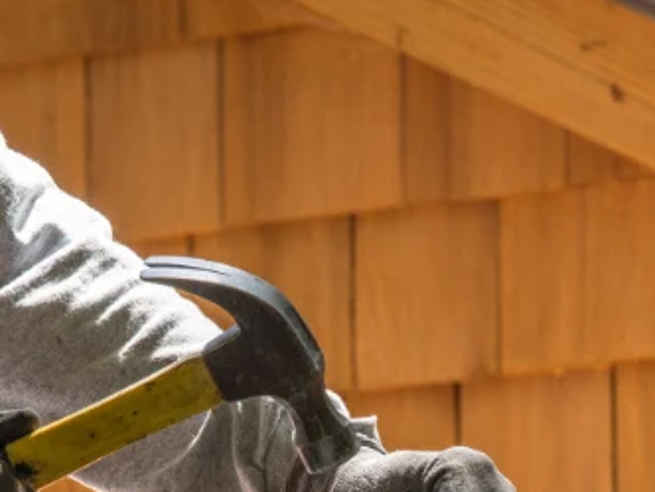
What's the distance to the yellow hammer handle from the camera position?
I'd say 1.51 metres.
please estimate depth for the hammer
1.51 metres, roughly.
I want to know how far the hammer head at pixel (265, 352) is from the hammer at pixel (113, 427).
Just about 0.08 metres.
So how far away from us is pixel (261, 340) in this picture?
Estimated at 1.49 metres.
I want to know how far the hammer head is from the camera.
Somewhere near 1.49 metres.
